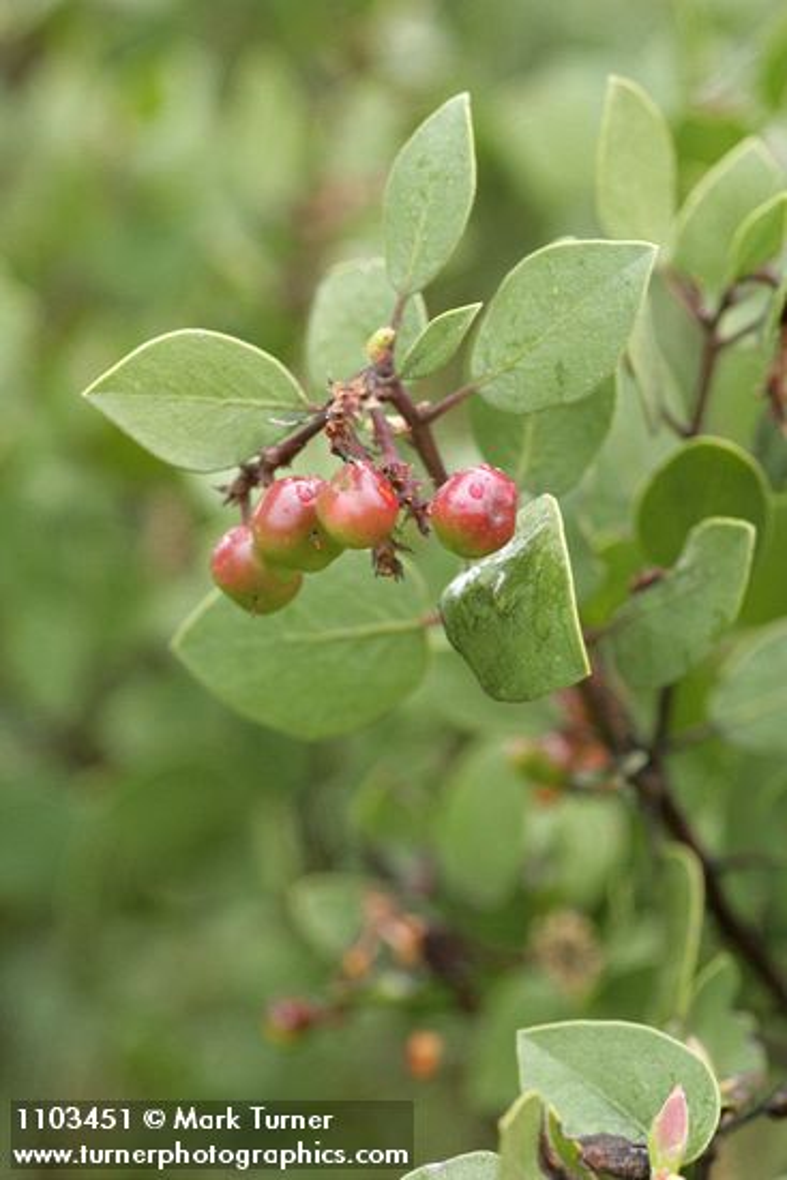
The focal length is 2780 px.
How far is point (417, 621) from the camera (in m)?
0.278
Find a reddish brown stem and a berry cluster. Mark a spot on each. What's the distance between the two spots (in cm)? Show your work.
Reddish brown stem: pixel (417, 428), depth: about 24.8 cm
Berry cluster: pixel (352, 524), depth: about 23.2 cm
Difference in the image plane: about 1.1 cm
Depth difference = 24.8 - 23.2 = 1.6 cm
Straight-line distance = sqrt(difference in the image plane^2 + depth difference^2) = sqrt(1.1^2 + 1.6^2) = 1.9 cm
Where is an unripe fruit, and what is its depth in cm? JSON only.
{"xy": [474, 511], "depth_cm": 23.3}
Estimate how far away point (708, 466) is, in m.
0.277
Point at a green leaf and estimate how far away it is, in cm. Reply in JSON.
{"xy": [314, 651], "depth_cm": 27.7}
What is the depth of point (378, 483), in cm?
23.2
